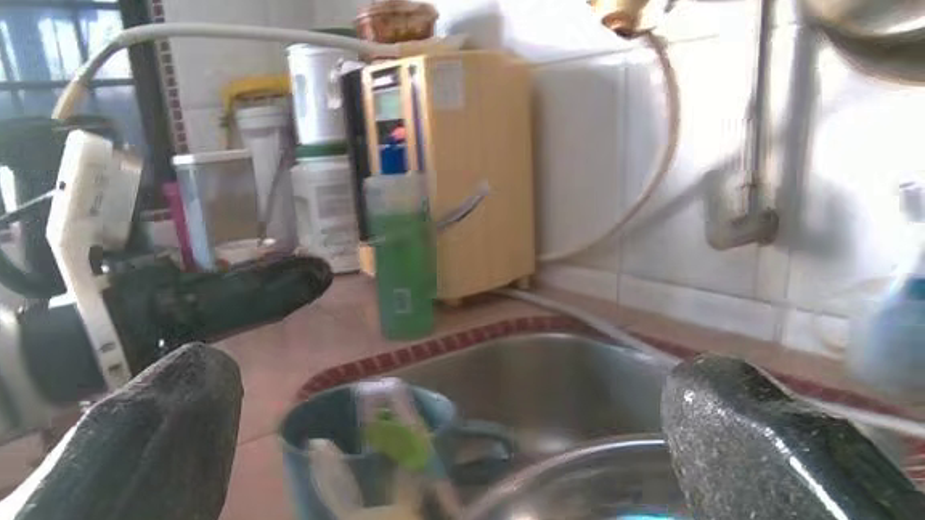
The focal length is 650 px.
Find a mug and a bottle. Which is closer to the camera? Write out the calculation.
Mug: pixel (326, 414), depth ≈ 33.4 cm
Bottle: pixel (395, 198), depth ≈ 65.7 cm
Depths: 33.4 < 65.7
Closer to the camera: mug
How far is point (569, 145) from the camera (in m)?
0.767
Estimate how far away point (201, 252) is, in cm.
99.1
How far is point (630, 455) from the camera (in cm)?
24.4
